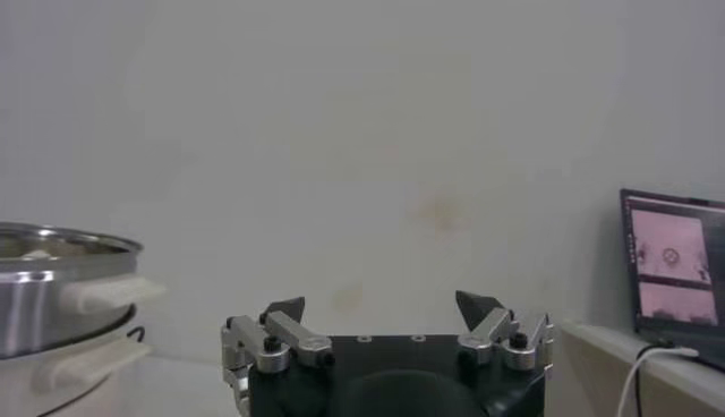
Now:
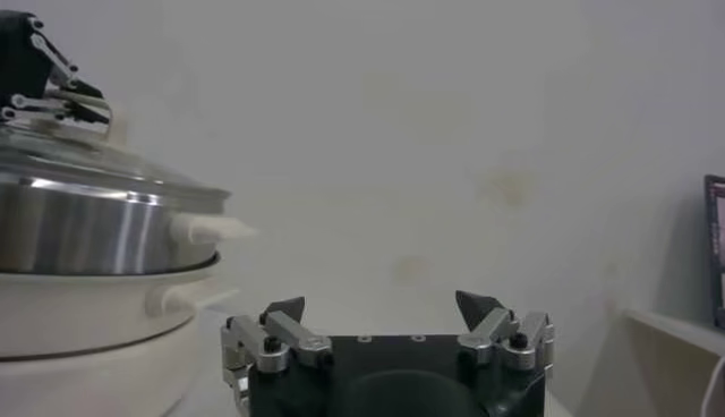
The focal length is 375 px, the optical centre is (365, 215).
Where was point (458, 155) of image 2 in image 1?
[390, 186]
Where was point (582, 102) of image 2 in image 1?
[504, 129]
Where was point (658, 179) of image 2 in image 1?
[578, 197]
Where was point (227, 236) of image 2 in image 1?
[126, 300]
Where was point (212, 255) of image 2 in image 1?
[127, 314]
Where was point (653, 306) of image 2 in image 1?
[581, 318]
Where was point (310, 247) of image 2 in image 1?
[250, 284]
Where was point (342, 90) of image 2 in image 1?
[274, 128]
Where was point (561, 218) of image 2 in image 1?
[492, 239]
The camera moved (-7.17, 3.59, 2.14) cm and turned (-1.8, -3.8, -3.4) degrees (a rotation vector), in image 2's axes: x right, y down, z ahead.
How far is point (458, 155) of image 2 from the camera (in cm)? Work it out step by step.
In image 1: (390, 186)
Lens distortion: small
With the camera's turn undone = (390, 186) rotated by (1.8, 3.8, 3.4) degrees = (417, 176)
Shift in x = 417 - 458 = -41 px
Pixels from centre = 417 - 365 = 52 px
Depth = (focal length * move right - pixels from centre * move ahead) / shift = (375 * (-7.17) - 52 * 2.14) / (-41) = (-2688.75 - 111.28) / (-41) = -2800.03 / (-41) = 68.3 cm
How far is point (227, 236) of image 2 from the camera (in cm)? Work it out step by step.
In image 1: (126, 300)
Lens distortion: small
With the camera's turn undone = (126, 300) rotated by (1.8, 3.8, 3.4) degrees = (157, 272)
Shift in x = 157 - 227 = -70 px
Pixels from centre = 157 - 365 = -208 px
Depth = (focal length * move right - pixels from centre * move ahead) / shift = (375 * (-7.17) - (-208) * 2.14) / (-70) = (-2688.75 - (-445.12)) / (-70) = -2243.63 / (-70) = 32.1 cm
